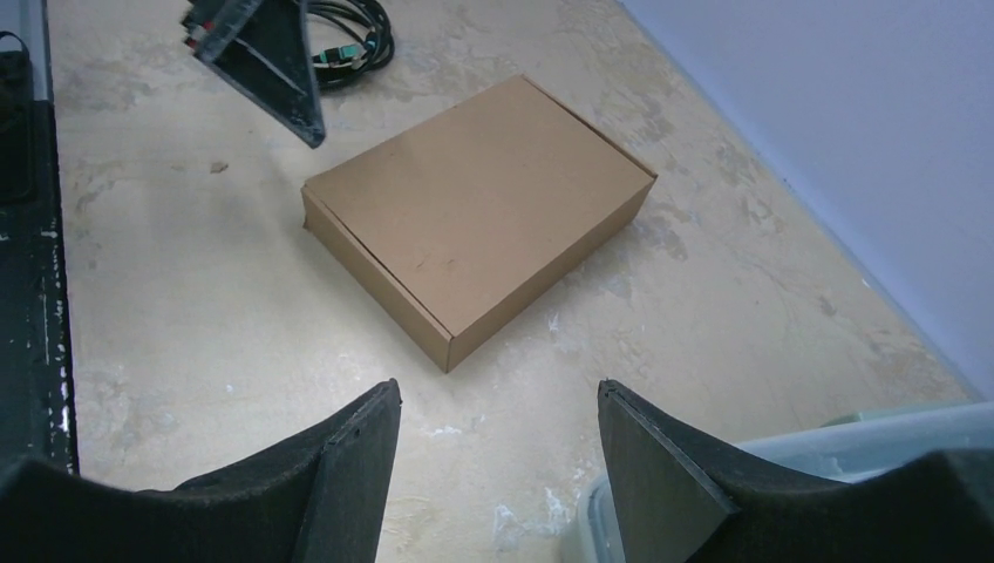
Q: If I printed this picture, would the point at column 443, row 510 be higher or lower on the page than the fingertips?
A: Lower
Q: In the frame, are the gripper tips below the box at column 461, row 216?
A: Yes
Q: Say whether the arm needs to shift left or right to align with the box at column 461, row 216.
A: Left
